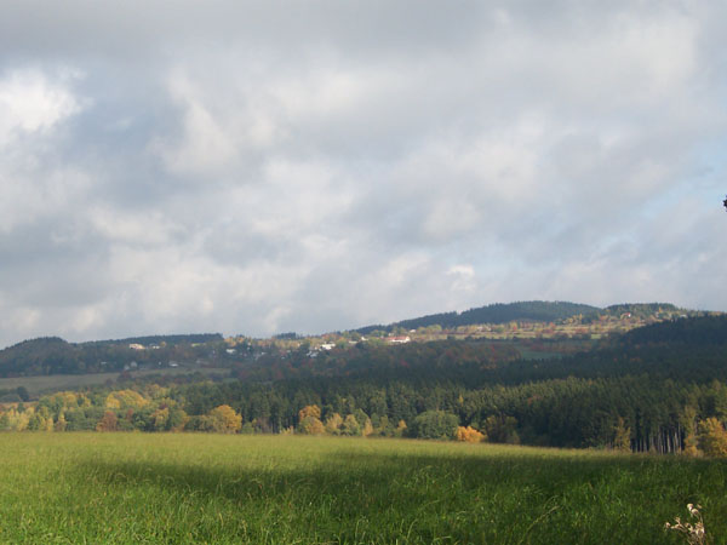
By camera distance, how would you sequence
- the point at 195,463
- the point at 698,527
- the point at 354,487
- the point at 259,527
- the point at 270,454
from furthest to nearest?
the point at 270,454, the point at 195,463, the point at 354,487, the point at 259,527, the point at 698,527

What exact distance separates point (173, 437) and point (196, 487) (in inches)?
1649

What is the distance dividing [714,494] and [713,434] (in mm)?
80256

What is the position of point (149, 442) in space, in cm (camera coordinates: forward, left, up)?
(4244, 1628, -1296)

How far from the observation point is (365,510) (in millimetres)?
10039

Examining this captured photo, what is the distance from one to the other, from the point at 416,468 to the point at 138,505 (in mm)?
9487

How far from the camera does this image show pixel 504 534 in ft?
27.7

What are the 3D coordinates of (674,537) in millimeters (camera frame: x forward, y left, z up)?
(8188, -4563, -3887)

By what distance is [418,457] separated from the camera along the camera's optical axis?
25562 mm

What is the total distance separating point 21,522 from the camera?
10.1m

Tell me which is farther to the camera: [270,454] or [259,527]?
[270,454]

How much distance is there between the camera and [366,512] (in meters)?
9.89

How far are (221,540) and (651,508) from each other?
7575 millimetres

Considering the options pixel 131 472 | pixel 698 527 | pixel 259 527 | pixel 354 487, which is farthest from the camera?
pixel 131 472

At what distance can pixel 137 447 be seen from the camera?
36.0 metres

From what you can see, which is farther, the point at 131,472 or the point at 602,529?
the point at 131,472

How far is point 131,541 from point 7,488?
30.3ft

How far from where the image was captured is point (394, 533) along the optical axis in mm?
8547

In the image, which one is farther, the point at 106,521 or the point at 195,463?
the point at 195,463

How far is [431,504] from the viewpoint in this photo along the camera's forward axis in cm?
1032

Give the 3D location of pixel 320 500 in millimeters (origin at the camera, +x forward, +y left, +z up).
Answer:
(11180, 862, -4579)

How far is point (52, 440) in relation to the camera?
43344mm

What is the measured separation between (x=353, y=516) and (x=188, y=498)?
4.09 meters
